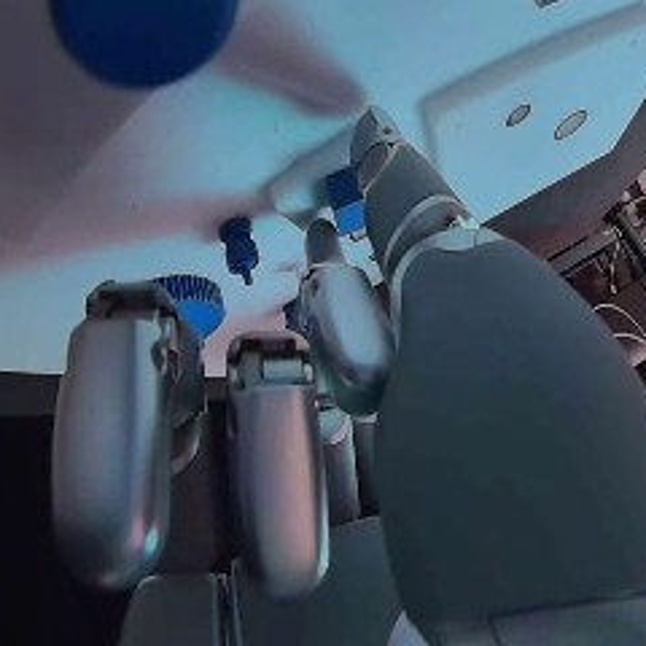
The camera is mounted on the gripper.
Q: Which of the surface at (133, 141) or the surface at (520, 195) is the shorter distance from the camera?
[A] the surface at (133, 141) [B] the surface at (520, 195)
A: [A]
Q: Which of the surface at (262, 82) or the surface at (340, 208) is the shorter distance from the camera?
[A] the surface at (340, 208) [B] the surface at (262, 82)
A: [B]
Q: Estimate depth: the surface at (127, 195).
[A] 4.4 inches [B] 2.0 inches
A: [A]
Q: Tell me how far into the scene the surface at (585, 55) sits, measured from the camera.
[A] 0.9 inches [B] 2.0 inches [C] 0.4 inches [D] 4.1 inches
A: [D]
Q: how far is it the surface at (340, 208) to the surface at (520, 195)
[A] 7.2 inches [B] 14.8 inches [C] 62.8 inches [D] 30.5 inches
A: [A]
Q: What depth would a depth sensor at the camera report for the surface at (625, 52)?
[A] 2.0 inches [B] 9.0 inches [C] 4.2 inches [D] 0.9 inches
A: [C]
